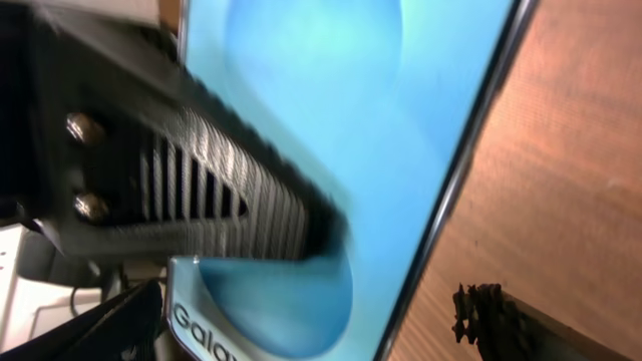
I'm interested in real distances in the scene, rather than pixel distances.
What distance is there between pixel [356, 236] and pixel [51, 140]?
0.076 m.
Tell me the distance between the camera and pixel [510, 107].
0.264 m.
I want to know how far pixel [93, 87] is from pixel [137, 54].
0.013 m.
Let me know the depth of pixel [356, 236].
0.062 m.
